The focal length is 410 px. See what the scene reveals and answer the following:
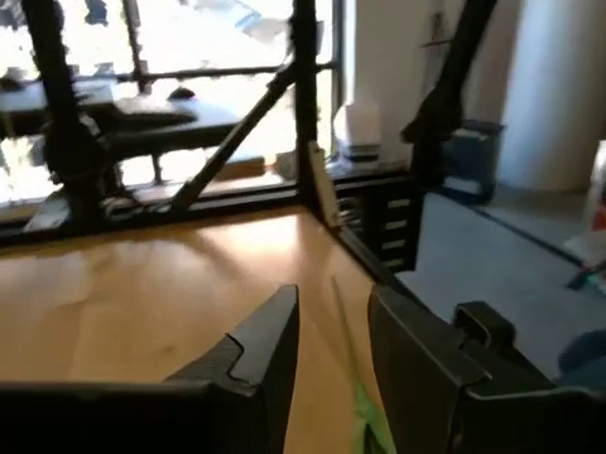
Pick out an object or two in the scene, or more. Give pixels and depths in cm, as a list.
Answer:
- thin green stem (359, 404): 35.2 cm

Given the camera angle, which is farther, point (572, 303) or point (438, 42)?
point (438, 42)

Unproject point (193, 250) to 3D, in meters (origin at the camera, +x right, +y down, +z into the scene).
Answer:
(-0.166, 0.036, 0.619)

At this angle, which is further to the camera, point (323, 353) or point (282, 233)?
point (282, 233)

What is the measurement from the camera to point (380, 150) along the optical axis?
359.7 centimetres

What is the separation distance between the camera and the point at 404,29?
10.387 feet

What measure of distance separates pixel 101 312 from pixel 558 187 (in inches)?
147.49

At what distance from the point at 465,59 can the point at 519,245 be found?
2.490 meters

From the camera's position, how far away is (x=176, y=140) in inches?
44.32

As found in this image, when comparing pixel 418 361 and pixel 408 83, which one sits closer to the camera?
pixel 418 361

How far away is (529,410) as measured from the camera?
4.3 cm

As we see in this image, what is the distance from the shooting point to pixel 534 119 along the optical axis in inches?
126.86

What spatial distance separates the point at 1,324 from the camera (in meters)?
0.456

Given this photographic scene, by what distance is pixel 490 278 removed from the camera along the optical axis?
246.4 cm

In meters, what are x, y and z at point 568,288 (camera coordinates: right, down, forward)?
(1.539, 0.355, 2.358)

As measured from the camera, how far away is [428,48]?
3.219 m

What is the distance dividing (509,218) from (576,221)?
1.595 ft

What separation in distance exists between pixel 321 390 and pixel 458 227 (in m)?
3.004
